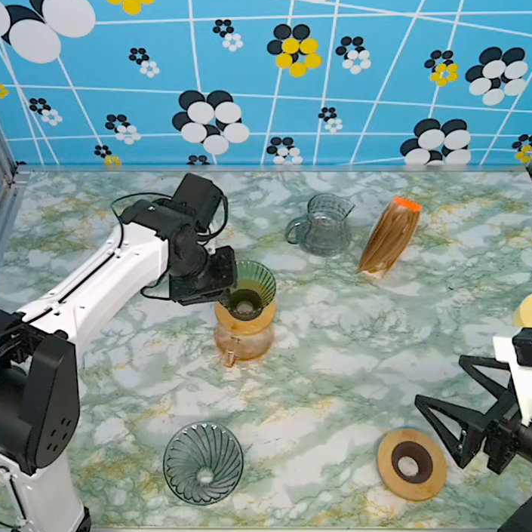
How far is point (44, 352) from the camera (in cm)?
46.6
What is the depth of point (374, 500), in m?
0.806
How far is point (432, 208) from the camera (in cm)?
115.5
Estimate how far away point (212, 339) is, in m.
0.967
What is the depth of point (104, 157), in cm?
125.4
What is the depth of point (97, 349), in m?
0.965
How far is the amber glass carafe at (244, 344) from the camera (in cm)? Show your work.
Edge pixels: (216, 344), (272, 344)
Physical size ≈ 9.8 cm
Size in pixels = 272 - 216 = 56 px
Focal length ≈ 560 px
Distance from the camera = focal length × physical size / size in pixels = 560 × 9.8 / 56 = 98.0 cm
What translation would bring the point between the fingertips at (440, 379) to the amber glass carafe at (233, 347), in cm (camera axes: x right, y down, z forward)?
-24.4, 3.6, 31.2
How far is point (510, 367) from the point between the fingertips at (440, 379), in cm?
11.0
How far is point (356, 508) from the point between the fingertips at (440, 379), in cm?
28.4
